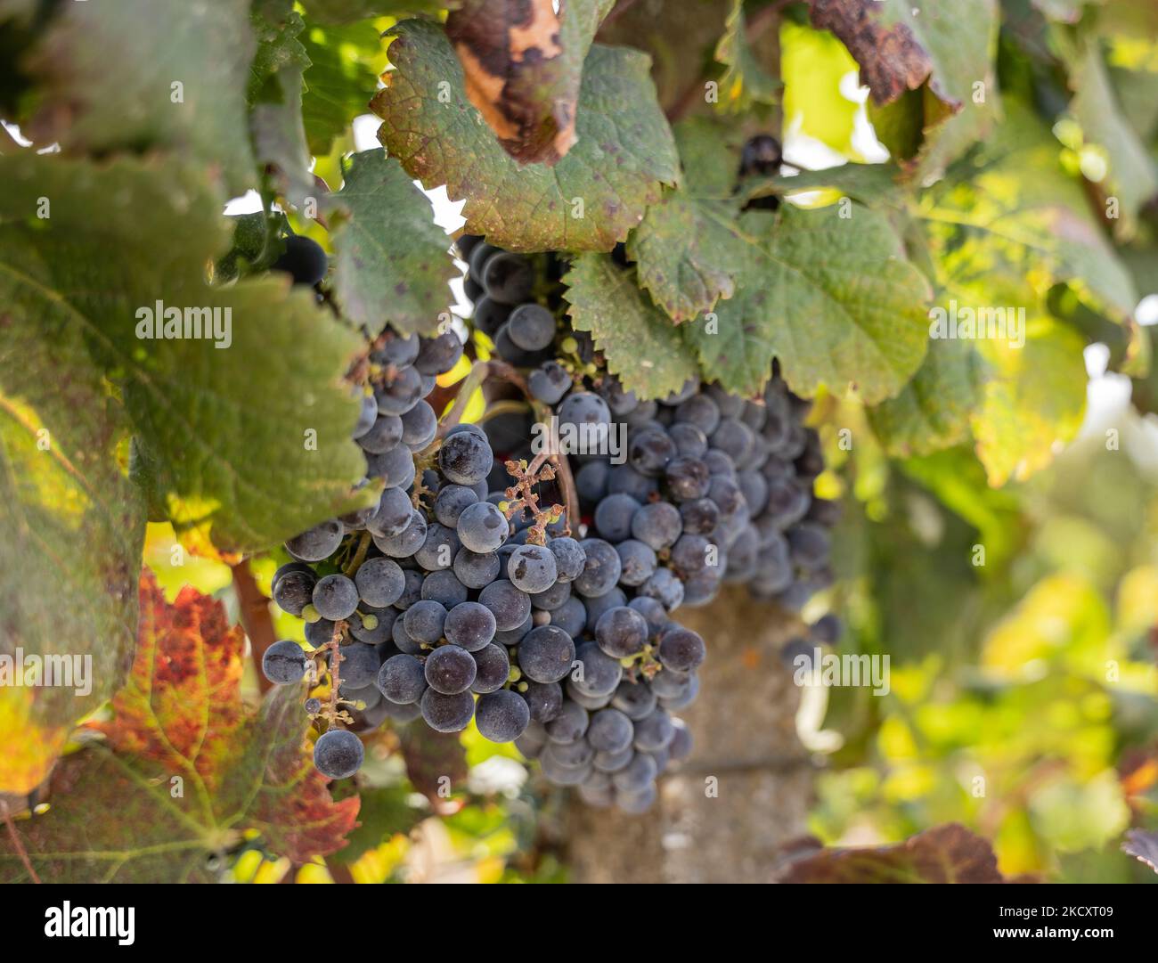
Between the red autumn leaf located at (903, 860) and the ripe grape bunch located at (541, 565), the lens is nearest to the ripe grape bunch.
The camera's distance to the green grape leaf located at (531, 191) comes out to 358 millimeters.
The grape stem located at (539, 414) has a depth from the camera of 391 millimeters.
